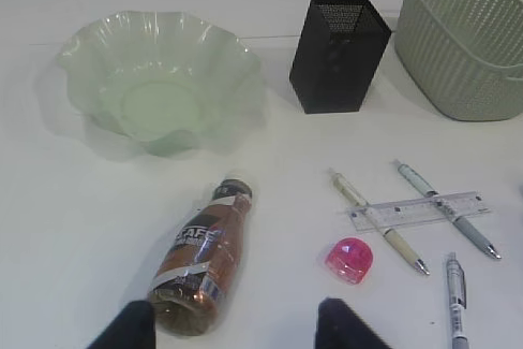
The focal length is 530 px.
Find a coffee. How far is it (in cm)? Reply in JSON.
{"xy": [200, 260], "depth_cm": 40.4}
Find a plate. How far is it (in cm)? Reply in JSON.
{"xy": [99, 51], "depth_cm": 58.5}
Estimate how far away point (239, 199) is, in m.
0.472
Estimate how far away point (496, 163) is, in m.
0.623
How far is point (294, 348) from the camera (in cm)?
43.2
